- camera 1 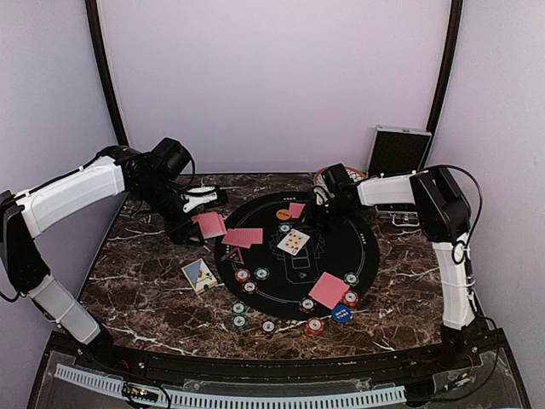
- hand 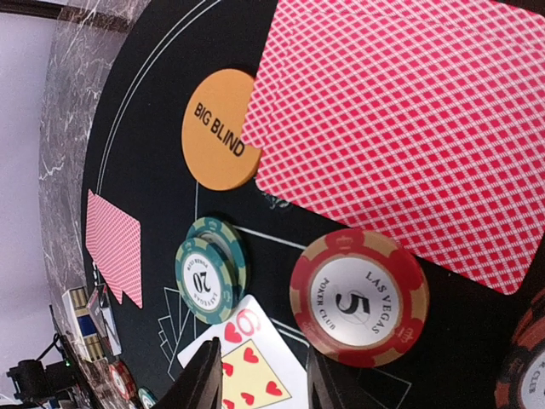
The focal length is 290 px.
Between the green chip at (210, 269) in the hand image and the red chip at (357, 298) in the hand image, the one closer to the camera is the red chip.
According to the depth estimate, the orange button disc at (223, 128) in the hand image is 11.0 cm from the camera.
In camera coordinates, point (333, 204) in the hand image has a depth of 8.5 cm.
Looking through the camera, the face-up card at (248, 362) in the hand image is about 11.8 cm away.
